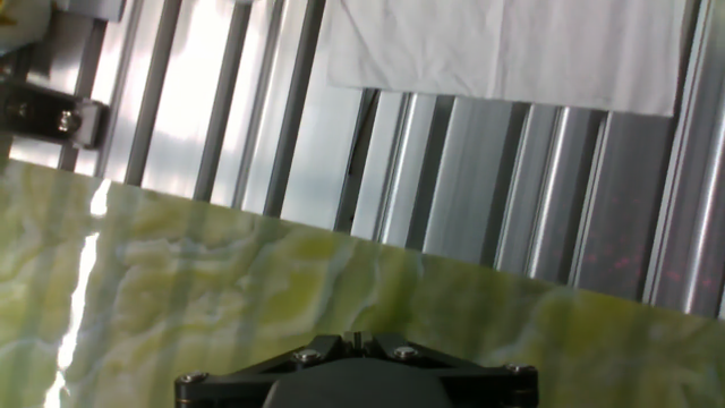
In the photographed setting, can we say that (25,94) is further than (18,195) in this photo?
No

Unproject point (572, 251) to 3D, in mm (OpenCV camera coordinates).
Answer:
(109, 27, 270)

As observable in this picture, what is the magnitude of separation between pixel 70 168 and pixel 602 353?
304 millimetres

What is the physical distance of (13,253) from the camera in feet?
0.945

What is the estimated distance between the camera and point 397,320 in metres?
0.273

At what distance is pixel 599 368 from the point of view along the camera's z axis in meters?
0.265

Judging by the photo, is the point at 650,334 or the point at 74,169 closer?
the point at 650,334

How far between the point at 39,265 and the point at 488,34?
0.278 meters

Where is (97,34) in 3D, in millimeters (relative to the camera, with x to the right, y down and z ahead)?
(-152, -93, 292)

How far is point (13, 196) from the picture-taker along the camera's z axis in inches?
11.40

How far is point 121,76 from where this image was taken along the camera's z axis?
0.290 meters

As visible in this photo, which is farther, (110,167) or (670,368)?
(110,167)

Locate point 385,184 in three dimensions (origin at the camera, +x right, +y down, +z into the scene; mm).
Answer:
(11, -8, 278)

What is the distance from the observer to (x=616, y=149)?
0.887ft

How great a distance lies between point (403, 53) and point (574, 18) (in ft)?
0.301

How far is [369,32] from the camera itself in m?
0.279

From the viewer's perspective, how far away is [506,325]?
26.9cm

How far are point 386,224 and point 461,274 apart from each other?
0.156ft

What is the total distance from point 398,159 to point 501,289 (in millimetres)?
88

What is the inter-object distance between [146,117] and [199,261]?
8.6cm

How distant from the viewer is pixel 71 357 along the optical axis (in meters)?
0.284
